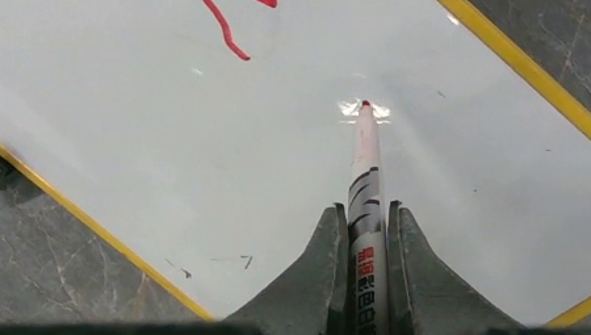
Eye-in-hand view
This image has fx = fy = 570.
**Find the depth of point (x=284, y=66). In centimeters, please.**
Around 21.3 cm.

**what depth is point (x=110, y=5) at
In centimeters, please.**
Approximately 23.4 cm.

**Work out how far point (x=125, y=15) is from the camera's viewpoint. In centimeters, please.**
Roughly 23.4 cm.

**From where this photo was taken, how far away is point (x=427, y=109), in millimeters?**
Looks like 195 mm.

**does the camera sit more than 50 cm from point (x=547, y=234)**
No

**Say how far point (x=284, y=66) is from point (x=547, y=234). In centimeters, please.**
Estimated: 11.5 cm.

